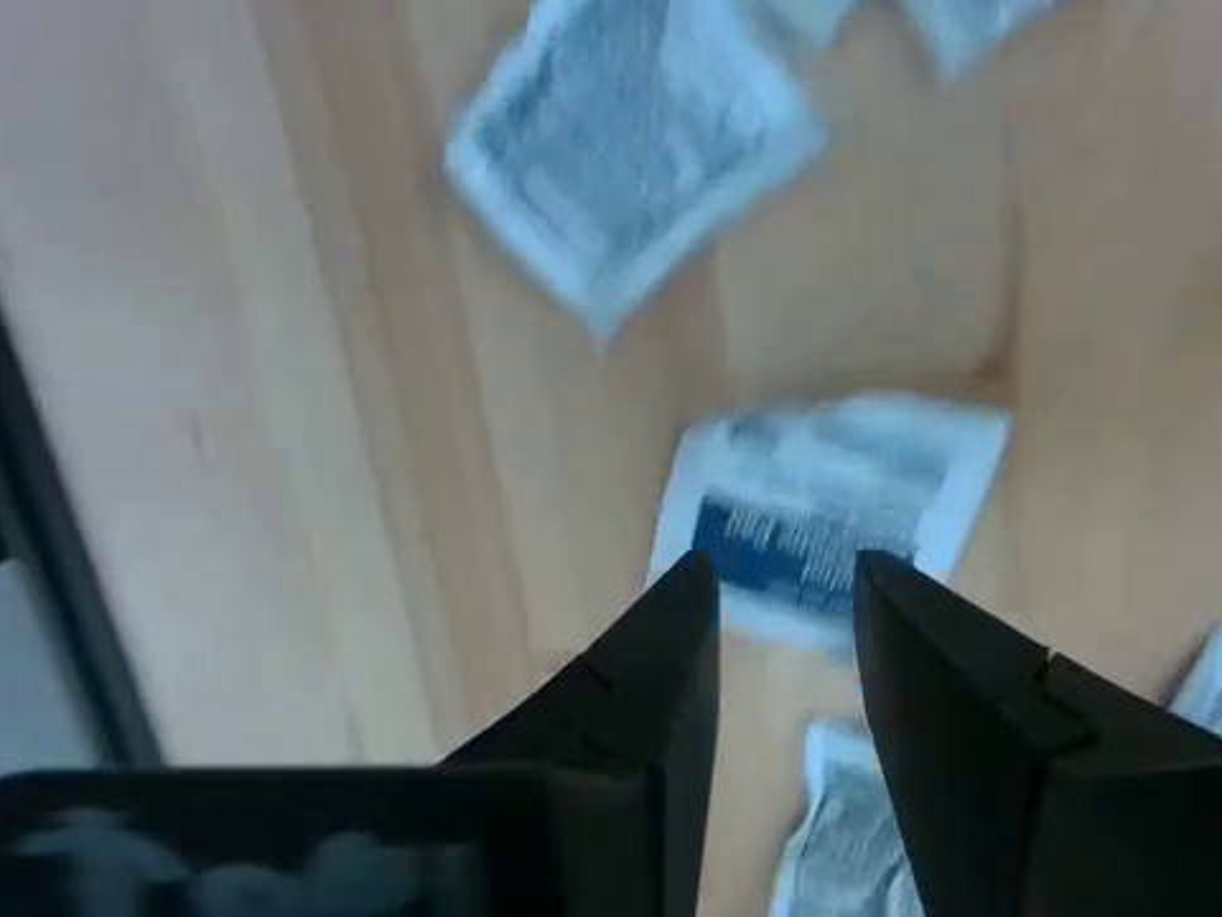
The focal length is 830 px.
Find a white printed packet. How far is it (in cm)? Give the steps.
Position in the image: (808, 485)
Edges: (668, 482), (965, 541)
Apparent size = sqrt((965 - 668)^2 + (541 - 482)^2) = 303 px
Actual size: about 5.0 cm
Depth = focal length * actual size / apparent size = 830 * 5.0 / 303 = 13.7 cm
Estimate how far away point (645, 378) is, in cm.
13.9
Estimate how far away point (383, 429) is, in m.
0.151
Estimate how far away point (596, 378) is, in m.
0.141
